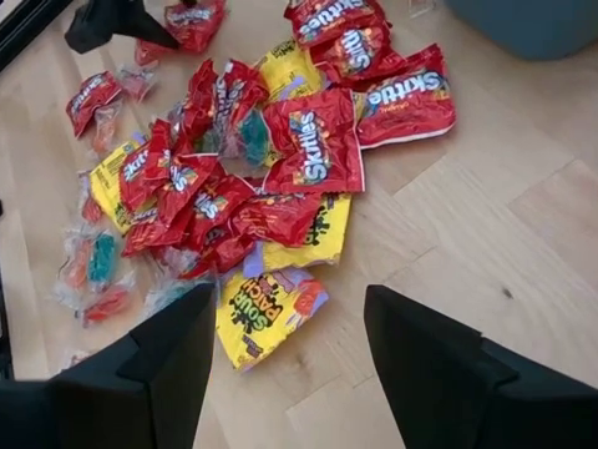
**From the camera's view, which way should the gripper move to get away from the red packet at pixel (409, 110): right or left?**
left

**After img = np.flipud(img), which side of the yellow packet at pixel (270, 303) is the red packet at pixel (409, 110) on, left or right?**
right

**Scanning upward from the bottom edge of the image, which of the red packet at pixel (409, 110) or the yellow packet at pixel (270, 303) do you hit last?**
the red packet

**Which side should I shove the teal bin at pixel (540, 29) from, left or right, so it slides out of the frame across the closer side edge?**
left

